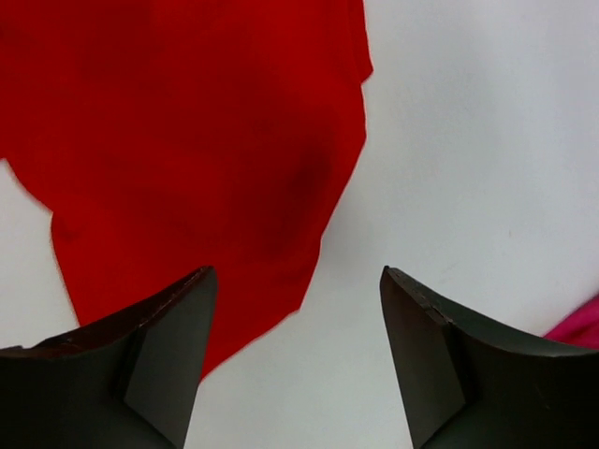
the red t-shirt at (187, 122) lateral side	Left.
